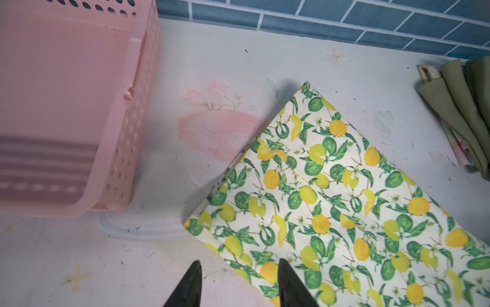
left/right distance from the fingertips to the cloth at <314, 201> right 0.097 metres
Determine if the end effector, advanced 0.07 metres along its pointing direction, would still be short of the cloth at <314, 201>. (yes/no) yes
Determine the lateral and vertical displacement of the end effector required to align it with the pink basket at <80, 51> in the end effector's frame. left 0.198 metres and up 0.112 metres
0.1 metres forward along the gripper axis — would that still leave it short of the pink basket at <80, 51>? (yes/no) yes
